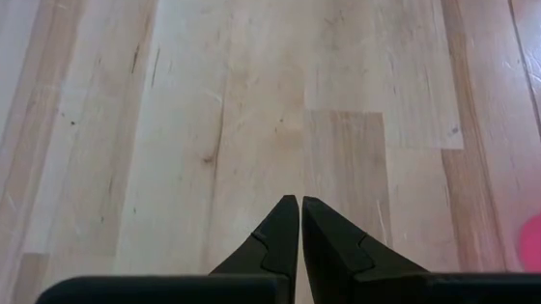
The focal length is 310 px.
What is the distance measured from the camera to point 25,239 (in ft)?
0.485

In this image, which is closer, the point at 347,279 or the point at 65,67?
the point at 347,279

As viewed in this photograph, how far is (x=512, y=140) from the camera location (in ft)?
0.547

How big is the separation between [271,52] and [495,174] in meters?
0.136

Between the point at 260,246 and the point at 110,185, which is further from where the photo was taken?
the point at 110,185

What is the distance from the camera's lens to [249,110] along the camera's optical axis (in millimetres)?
169

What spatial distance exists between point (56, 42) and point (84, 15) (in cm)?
2.3

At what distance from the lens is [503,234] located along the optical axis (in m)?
0.151

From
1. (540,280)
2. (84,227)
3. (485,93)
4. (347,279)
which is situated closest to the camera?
(540,280)

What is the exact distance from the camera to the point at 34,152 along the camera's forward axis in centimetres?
16.1

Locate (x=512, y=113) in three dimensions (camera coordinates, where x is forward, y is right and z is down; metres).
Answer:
(0.171, 0.134, -0.021)

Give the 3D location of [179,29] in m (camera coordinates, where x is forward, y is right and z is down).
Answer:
(0.186, -0.053, -0.072)

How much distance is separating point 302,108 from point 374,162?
0.047 m

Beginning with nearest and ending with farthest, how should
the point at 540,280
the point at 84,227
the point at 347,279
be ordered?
the point at 540,280 → the point at 347,279 → the point at 84,227

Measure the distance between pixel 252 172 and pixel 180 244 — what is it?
4.9 centimetres

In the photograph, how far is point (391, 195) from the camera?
15.7cm

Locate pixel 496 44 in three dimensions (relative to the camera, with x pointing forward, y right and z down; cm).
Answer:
(18.5, 13.4, -6.4)

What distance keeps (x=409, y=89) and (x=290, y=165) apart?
0.264 feet

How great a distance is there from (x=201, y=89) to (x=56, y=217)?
0.095 meters

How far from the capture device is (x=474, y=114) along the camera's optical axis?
17.1 centimetres

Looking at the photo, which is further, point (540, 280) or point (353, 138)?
point (353, 138)

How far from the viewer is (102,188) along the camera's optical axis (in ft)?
0.511

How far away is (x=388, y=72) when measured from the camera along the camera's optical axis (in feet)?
0.583
